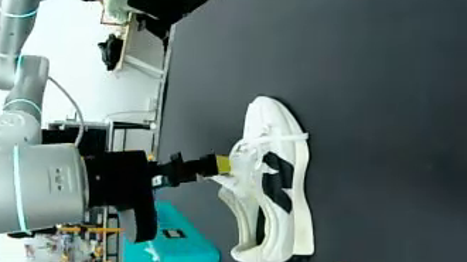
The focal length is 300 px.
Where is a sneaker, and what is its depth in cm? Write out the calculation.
Position in the image: (261, 191)
Edge pixels: (220, 184), (303, 179)
Apparent span = √((303 - 220)² + (184 - 179)²) = 83 px
Physical span ≈ 13.2 cm
Distance from the camera = focal length · physical span / apparent span = 300 · 13.2 / 83 = 47.7 cm
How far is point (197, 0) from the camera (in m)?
2.519
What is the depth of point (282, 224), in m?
0.414
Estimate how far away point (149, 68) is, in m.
2.928
